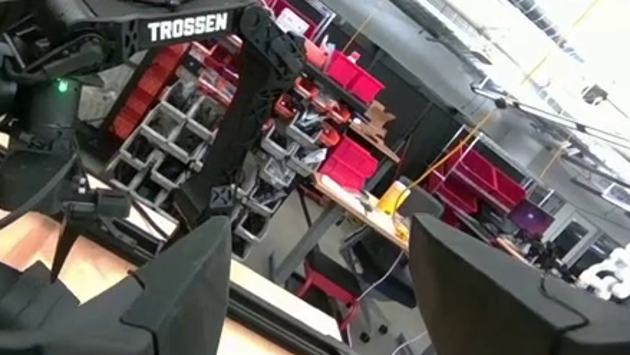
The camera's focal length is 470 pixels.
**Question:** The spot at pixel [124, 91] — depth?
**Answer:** From the viewpoint of this photo, the spot at pixel [124, 91] is 7.6 feet away.

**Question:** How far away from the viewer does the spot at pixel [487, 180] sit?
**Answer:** Along the camera's viewing axis, the spot at pixel [487, 180] is 15.6 feet out.

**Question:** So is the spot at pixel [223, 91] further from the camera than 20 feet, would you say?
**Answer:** nope

